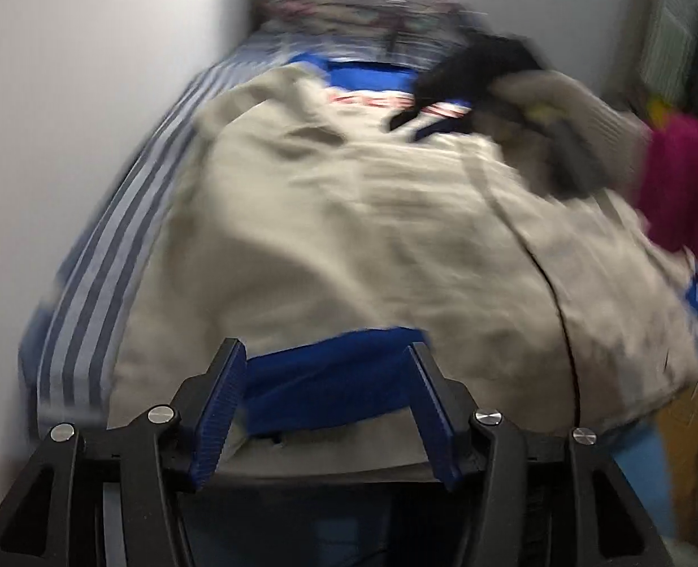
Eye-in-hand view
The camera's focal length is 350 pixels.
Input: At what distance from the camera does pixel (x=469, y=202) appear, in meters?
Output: 0.347 meters, roughly.
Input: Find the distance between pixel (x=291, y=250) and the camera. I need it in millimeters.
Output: About 275 millimeters from the camera.
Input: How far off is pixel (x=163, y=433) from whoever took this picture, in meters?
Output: 0.066 meters.
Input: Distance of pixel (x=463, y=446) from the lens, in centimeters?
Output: Depth: 7.2 centimeters.
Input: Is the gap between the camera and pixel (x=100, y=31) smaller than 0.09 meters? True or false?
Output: false
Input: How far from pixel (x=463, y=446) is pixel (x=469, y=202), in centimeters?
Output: Roughly 31.8 centimeters.
